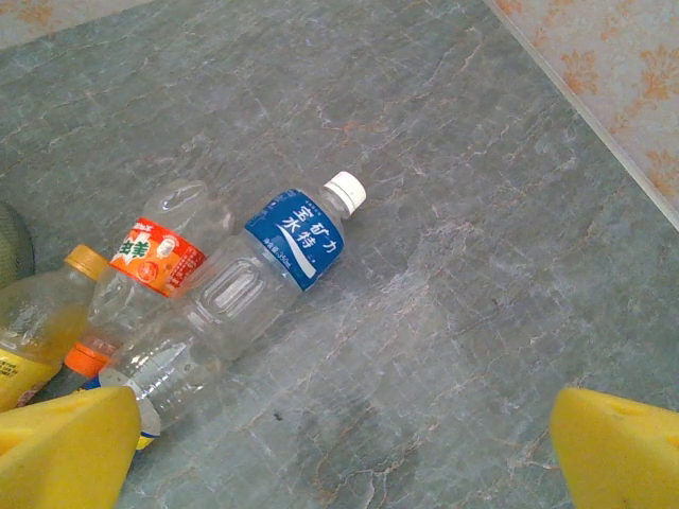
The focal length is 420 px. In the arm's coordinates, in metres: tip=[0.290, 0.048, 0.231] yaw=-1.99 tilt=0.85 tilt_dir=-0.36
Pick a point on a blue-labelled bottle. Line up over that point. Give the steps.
Blue-labelled bottle: at (265, 278)
Spot straight below the gripper: (366, 418)
Offset right in the picture ≈ -0.065 m
Offset up in the picture ≈ 0.087 m
Picture right, in the arm's axes = (cos(yaw), sin(yaw)) = (cos(-1.99), sin(-1.99)) = (-0.407, -0.913)
Picture up, in the arm's axes = (-sin(yaw), cos(yaw)) = (0.913, -0.407)
Move = offset right * picture right + offset up * picture up = -0.065 * (-0.407, -0.913) + 0.087 * (0.913, -0.407) = (0.106, 0.024) m
New position = tip + move = (0.290, 0.048) + (0.106, 0.024) = (0.396, 0.072) m
Distance to move = sqrt(0.106^2 + 0.024^2) = 0.109 m
Already lined up (within 0.02 m)? 0.109 >= 0.02, so no
